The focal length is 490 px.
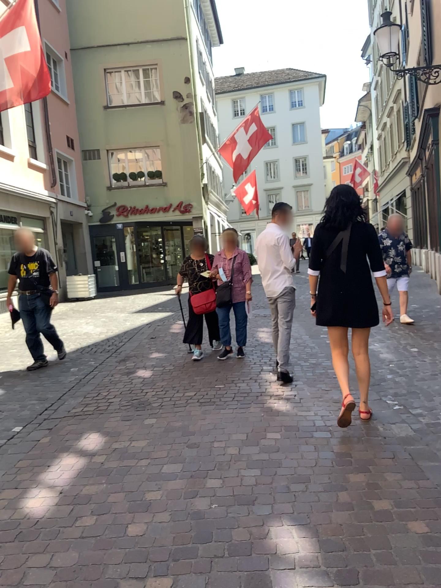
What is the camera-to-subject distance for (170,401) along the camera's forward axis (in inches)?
169

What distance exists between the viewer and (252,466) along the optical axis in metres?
2.94

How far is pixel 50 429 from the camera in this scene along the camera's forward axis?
12.7ft

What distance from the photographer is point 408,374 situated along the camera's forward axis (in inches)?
180

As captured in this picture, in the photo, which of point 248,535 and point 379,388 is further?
point 379,388

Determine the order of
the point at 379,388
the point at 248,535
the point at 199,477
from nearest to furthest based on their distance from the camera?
the point at 248,535 → the point at 199,477 → the point at 379,388

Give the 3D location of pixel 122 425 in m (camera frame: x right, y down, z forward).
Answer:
(-0.78, 1.03, 3.82)

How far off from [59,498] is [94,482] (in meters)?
0.22

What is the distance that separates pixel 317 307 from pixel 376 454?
111 centimetres

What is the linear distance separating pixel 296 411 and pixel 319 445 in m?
0.67

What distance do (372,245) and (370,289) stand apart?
31 centimetres

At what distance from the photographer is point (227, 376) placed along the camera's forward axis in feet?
16.3

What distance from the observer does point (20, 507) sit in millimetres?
2680

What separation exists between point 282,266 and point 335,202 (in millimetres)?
1464

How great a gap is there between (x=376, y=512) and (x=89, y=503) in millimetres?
1490

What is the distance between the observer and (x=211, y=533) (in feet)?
7.49

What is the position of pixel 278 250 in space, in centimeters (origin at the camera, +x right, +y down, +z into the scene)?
(56, -41, 484)

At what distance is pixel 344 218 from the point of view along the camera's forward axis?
342cm

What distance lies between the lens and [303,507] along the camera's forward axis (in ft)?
8.05

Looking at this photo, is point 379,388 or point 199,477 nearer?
point 199,477

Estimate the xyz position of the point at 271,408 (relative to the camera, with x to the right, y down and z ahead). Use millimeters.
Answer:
(398, 935, 3936)

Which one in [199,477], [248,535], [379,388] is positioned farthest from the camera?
[379,388]
